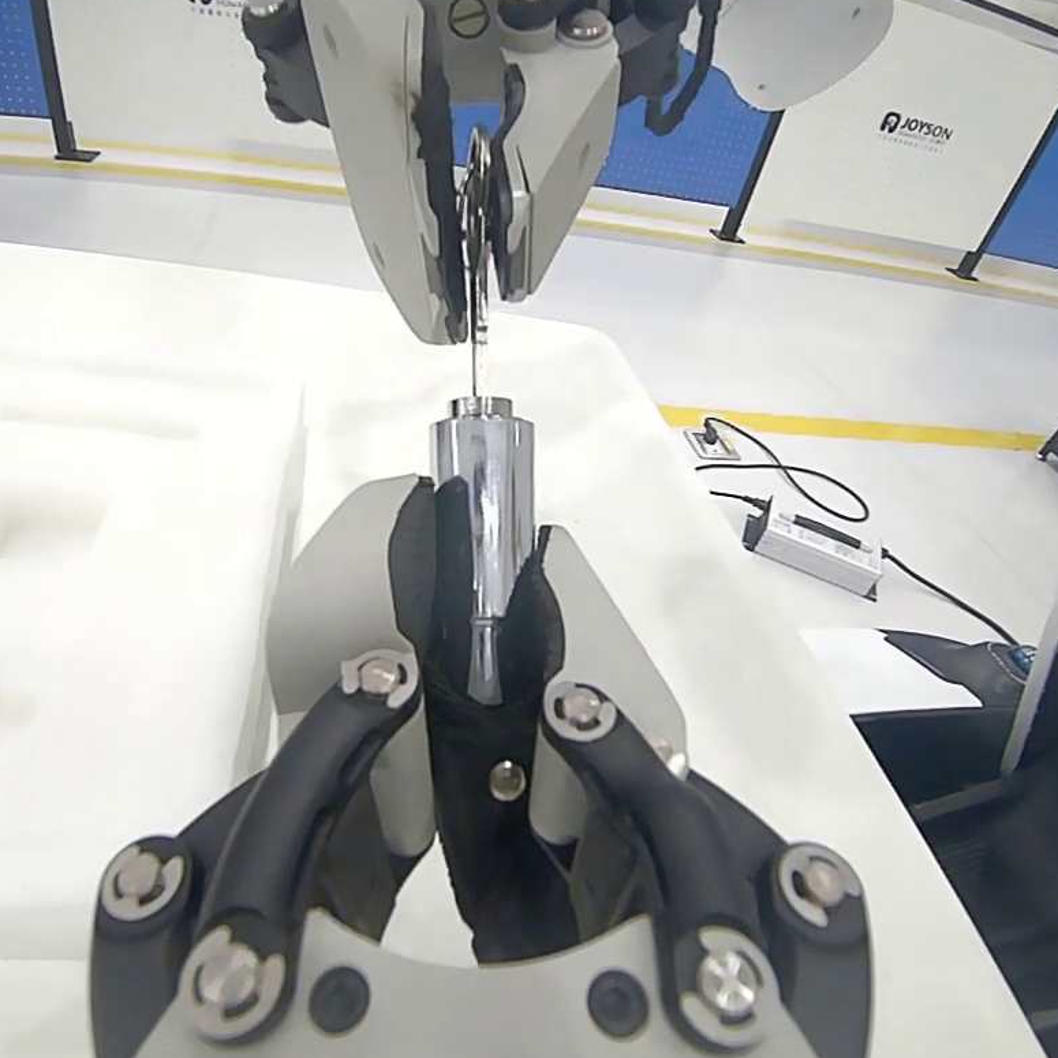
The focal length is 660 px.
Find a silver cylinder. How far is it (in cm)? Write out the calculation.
Pixel: (482, 447)
Endpoints: (482, 397), (486, 702)
Span in pixels = sqrt((486 - 482)^2 + (702 - 397)^2) = 305 px
True span ≈ 5.2 cm
Depth = focal length * true span / span in pixels = 660 * 5.2 / 305 = 11.3 cm
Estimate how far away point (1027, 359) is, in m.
2.682
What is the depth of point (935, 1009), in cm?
22.7
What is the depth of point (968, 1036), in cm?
22.2
